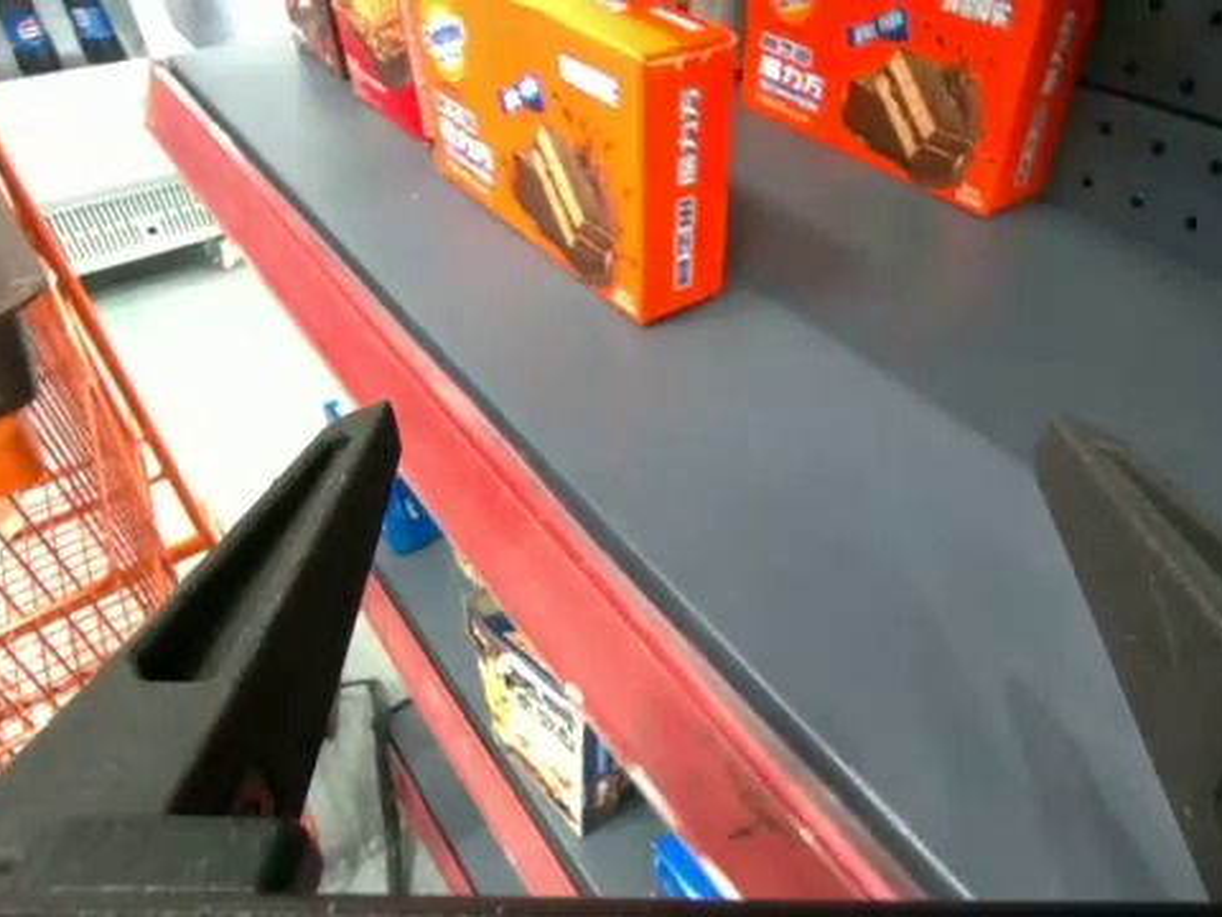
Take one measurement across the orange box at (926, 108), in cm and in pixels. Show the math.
Actual size ≈ 17.6 cm
Endpoints: (754, 108), (1065, 108)
Apparent size = 1065 − 754 = 311 px
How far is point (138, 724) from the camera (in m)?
0.071
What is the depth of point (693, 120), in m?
0.301
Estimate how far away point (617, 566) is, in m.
0.275
